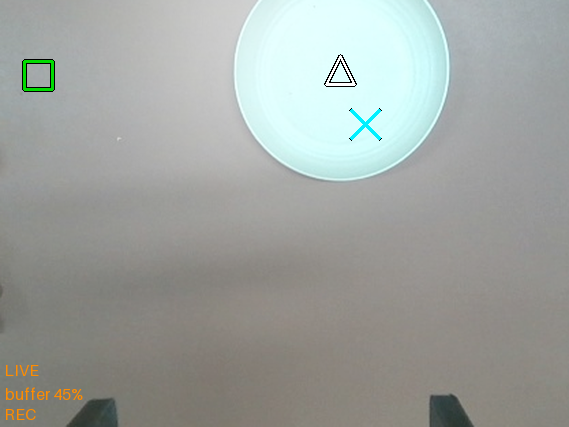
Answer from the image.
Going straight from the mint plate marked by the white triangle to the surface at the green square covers 350 millimetres.
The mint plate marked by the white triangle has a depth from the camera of 570 millimetres.
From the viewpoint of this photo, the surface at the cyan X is 575 millimetres away.
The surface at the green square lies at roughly 624 millimetres from the camera.
